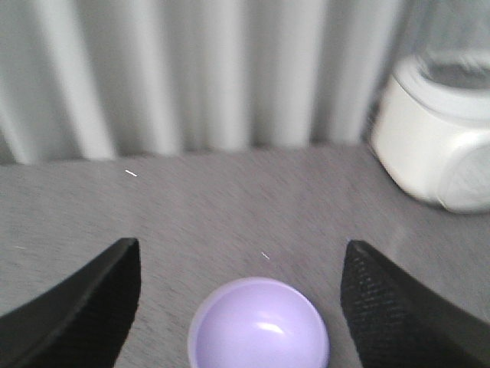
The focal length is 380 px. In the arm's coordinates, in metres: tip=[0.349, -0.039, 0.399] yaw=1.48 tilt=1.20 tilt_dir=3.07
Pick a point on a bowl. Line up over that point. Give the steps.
Bowl: at (256, 322)
Going straight down, the gripper lands: below the picture
Gap right in the picture ≈ 0.009 m
Gap up in the picture ≈ 0.139 m
Picture right, in the arm's axes = (cos(yaw), sin(yaw)) = (cos(1.48), sin(1.48)) = (0.091, 0.996)
Picture up, in the arm's axes = (-sin(yaw), cos(yaw)) = (-0.996, 0.091)
Move = gap right · picture right + gap up · picture up = 0.009 · (0.091, 0.996) + 0.139 · (-0.996, 0.091) = (-0.138, 0.022) m
New position = tip + move = (0.349, -0.039) + (-0.138, 0.022) = (0.211, -0.017) m
Length of the move = √((-0.138)² + 0.022²) = 0.140 m
Lined up before the move (within 0.02 m)? 0.140 ≥ 0.02, so no
